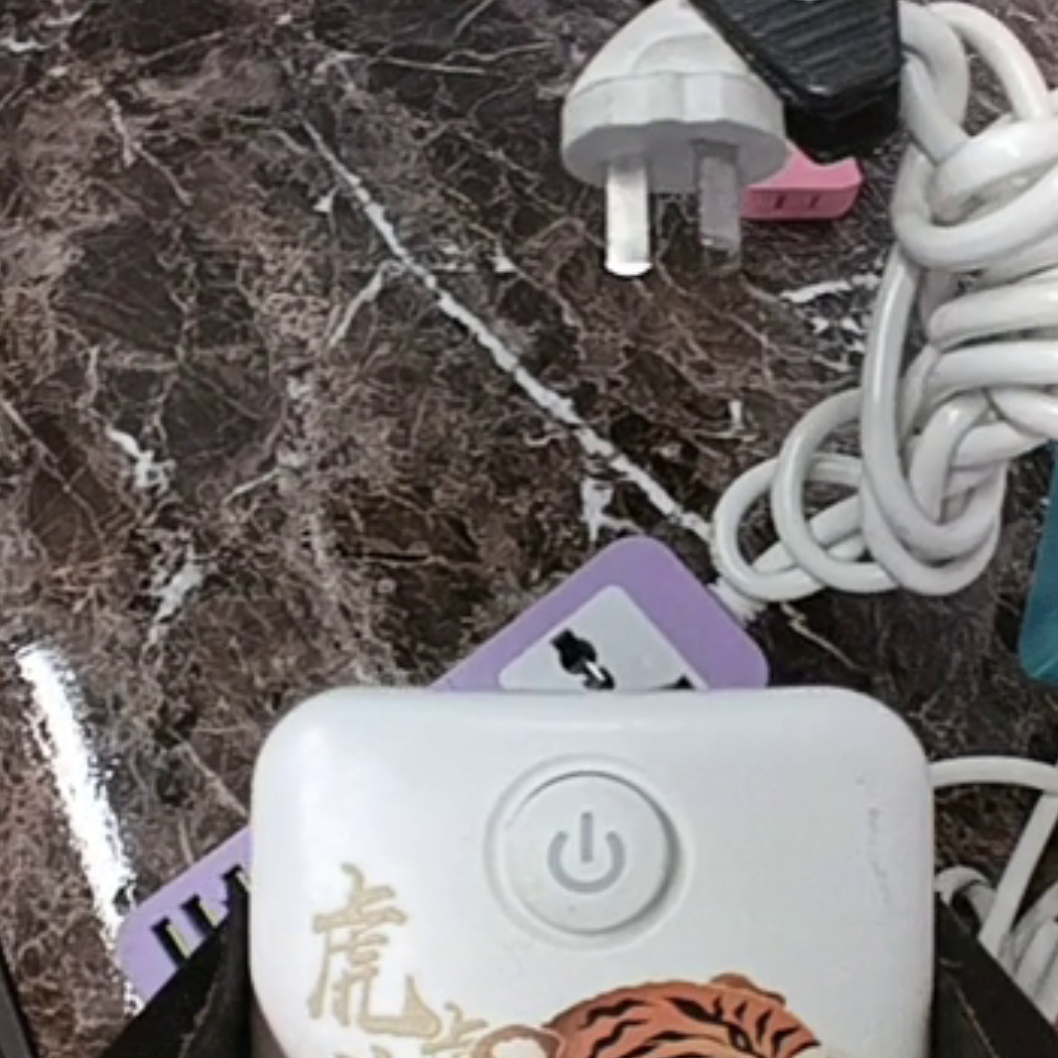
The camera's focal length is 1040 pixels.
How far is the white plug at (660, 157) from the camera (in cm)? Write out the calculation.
True size: about 2.9 cm
Opposite edges: (609, 205), (751, 74)
Size in the image = sqrt((751 - 609)^2 + (205 - 74)^2) = 193 px
Distance = focal length * true size / size in the image = 1040 * 2.9 / 193 = 15.6 cm
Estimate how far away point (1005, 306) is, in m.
0.157
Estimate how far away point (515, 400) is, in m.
0.319
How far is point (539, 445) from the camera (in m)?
0.311
